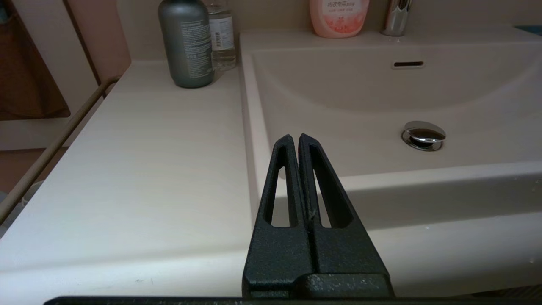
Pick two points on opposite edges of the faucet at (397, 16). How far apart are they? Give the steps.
True size ≈ 3.9 cm
Edges: (387, 14), (407, 19)
Apparent size = √((407 - 387)² + (19 - 14)²) = 21 px
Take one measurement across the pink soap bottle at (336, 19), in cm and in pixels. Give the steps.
True size ≈ 10.2 cm
Edges: (311, 19), (364, 19)
Apparent size = 364 - 311 = 53 px
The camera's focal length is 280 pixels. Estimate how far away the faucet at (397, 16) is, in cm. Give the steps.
Distance = focal length × true size / apparent size = 280 × 3.9 / 21 = 52.0 cm
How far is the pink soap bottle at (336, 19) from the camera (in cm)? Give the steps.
Distance = focal length × true size / apparent size = 280 × 10.2 / 53 = 53.9 cm
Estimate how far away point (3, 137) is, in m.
0.65
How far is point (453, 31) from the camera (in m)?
0.57
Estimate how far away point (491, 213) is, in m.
0.26
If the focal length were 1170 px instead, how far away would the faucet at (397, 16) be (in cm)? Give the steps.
Distance = focal length × true size / apparent size = 1170 × 3.9 / 21 = 217.3 cm
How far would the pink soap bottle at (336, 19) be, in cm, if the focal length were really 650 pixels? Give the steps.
Distance = focal length × true size / apparent size = 650 × 10.2 / 53 = 125.1 cm
